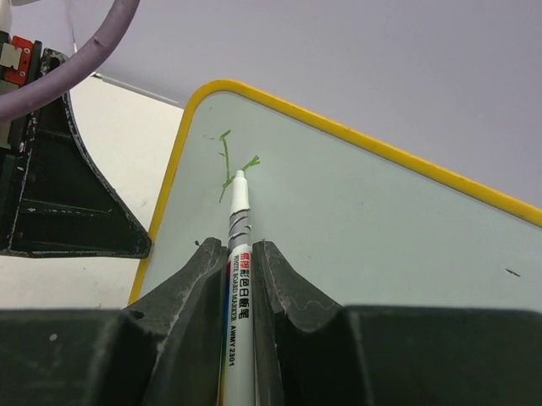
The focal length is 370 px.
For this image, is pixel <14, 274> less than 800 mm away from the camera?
Yes
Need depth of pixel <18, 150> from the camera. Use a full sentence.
The camera is separated from pixel <18, 150> by 158 mm.
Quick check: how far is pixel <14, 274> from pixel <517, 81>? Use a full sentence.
From pixel <14, 274> to pixel <517, 81> it is 613 mm.
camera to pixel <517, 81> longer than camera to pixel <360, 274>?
Yes
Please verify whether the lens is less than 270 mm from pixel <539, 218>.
Yes
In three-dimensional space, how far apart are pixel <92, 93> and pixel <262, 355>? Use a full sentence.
The 3D distance between pixel <92, 93> and pixel <262, 355> comes to 661 mm.
